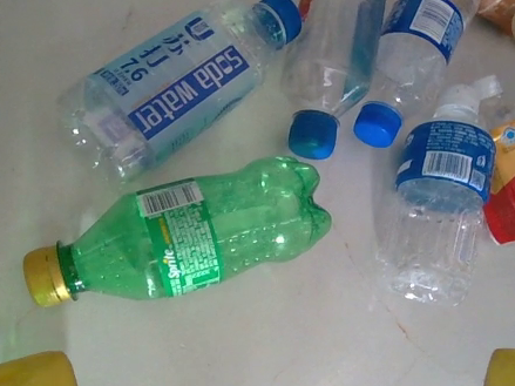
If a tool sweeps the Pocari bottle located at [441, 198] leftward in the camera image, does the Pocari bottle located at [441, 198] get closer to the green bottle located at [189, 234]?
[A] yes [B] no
A
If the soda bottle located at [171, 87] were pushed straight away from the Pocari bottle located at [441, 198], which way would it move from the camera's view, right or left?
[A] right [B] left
B
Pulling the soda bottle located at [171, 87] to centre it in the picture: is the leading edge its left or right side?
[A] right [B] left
A
